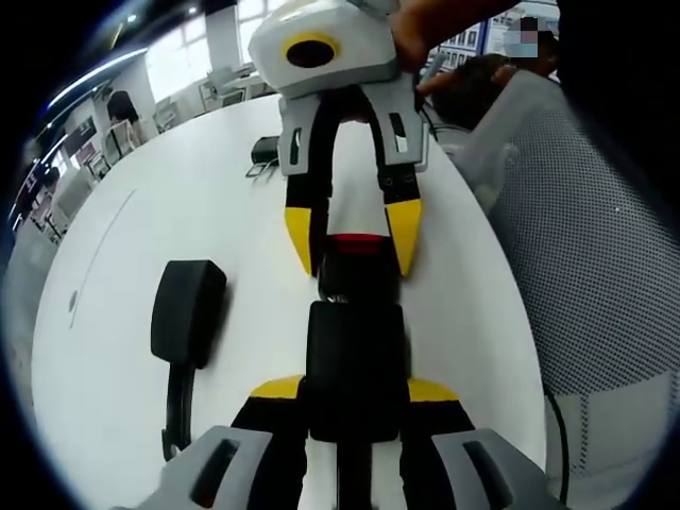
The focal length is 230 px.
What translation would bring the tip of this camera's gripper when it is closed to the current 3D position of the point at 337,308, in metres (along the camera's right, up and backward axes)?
(-0.010, 0.040, 0.004)

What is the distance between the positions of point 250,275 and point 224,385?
0.273 feet

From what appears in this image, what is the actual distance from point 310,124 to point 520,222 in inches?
8.17

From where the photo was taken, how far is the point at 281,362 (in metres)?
0.127

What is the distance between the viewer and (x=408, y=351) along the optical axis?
131 millimetres

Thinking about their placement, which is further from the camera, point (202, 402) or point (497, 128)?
point (497, 128)

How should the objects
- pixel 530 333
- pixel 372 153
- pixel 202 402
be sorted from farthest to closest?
1. pixel 372 153
2. pixel 530 333
3. pixel 202 402

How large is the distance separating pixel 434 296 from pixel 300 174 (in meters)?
0.123

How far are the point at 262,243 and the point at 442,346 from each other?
15.7 centimetres

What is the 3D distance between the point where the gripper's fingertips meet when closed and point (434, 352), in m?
0.052

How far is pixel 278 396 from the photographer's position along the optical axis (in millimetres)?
81

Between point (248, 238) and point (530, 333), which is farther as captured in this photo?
point (248, 238)

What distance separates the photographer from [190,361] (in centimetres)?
10.7

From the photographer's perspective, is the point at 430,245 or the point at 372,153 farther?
the point at 372,153

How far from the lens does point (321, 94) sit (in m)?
0.114

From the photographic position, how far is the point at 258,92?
1.600 metres

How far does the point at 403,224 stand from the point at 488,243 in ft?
0.349

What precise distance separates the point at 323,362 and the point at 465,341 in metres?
0.096

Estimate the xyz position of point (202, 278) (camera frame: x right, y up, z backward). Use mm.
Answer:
(-98, -5, -126)

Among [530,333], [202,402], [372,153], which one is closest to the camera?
[202,402]

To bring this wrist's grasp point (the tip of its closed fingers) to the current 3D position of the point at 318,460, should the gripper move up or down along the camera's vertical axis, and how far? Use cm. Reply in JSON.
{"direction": "down", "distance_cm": 5.0}

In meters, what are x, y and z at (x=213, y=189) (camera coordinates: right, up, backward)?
(-0.167, 0.100, -0.223)

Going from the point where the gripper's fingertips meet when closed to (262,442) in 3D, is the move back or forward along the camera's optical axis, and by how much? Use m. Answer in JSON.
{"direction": "back", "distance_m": 0.065}

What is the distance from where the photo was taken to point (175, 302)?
11.8cm

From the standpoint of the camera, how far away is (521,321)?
13.6cm

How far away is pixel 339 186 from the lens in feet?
0.699

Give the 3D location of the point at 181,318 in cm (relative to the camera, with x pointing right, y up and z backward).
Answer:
(-11.0, -3.0, -11.3)
